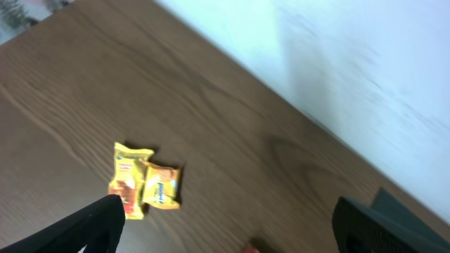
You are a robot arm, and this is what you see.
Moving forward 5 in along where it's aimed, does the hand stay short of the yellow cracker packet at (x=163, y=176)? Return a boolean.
true
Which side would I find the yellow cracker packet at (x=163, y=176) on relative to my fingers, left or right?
left
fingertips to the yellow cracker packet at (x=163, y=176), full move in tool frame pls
left 4.2 in, down 6.8 in, forward 9.4 in
